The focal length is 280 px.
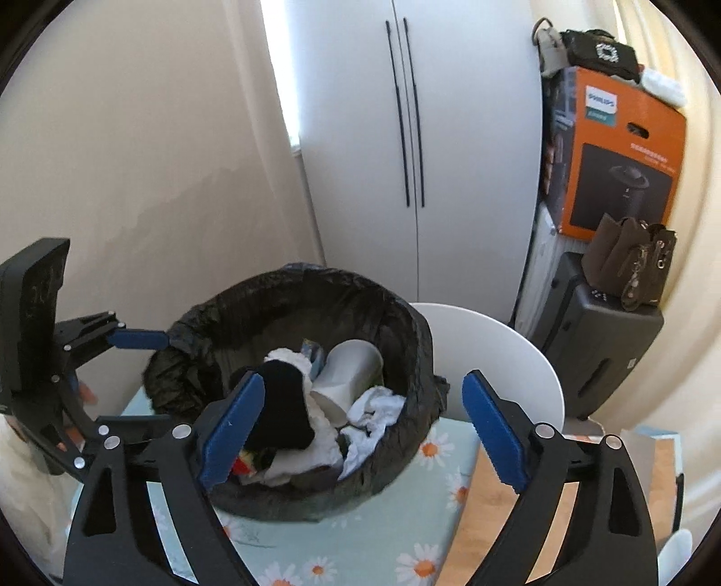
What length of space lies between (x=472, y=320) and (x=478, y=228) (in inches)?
32.45

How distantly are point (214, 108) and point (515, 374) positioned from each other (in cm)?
85.0

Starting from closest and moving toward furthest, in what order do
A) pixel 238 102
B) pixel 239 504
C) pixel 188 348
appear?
pixel 239 504 → pixel 188 348 → pixel 238 102

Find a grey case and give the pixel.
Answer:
(600, 356)

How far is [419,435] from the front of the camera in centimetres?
15.4

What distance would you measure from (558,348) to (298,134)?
4.211 feet

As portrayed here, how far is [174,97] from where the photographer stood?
0.396 metres

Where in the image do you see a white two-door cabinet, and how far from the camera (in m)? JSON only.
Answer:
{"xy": [415, 158], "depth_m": 0.950}

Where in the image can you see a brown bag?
[631,262]

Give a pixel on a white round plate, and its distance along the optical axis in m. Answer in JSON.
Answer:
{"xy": [518, 361], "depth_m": 0.324}

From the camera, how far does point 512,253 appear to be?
1046 millimetres

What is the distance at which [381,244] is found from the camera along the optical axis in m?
1.274

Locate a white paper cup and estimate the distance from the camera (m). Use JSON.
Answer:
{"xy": [347, 365], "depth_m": 0.295}

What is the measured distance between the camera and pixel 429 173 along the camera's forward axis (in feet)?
3.188

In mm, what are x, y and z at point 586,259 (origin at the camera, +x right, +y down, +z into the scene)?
(653, -117, 592)

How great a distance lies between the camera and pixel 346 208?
1211 mm

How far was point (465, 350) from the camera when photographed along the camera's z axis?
0.366 metres

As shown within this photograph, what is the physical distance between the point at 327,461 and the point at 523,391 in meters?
0.275

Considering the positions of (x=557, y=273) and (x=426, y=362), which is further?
(x=557, y=273)

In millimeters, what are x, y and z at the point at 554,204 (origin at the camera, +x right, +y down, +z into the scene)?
(644, -316, 708)

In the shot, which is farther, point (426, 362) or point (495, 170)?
point (495, 170)

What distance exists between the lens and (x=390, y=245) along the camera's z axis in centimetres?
126.4

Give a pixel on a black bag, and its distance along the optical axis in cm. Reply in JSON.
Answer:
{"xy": [406, 325], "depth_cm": 22.0}
